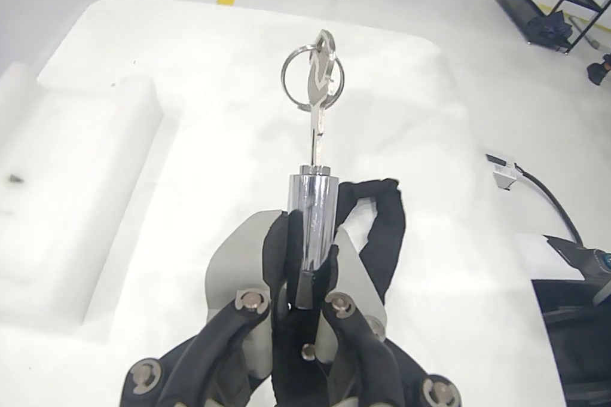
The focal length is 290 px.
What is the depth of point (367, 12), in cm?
180.7
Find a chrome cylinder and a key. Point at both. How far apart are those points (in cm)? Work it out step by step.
Chrome cylinder: pixel (314, 189), depth: about 11.1 cm
Key: pixel (322, 58), depth: about 12.4 cm
Difference in the image plane: about 6.1 cm
Depth difference = 12.4 - 11.1 = 1.3 cm
Straight-line distance = sqrt(difference in the image plane^2 + depth difference^2) = sqrt(6.1^2 + 1.3^2) = 6.2 cm
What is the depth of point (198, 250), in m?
0.272
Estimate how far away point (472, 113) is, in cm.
145.5
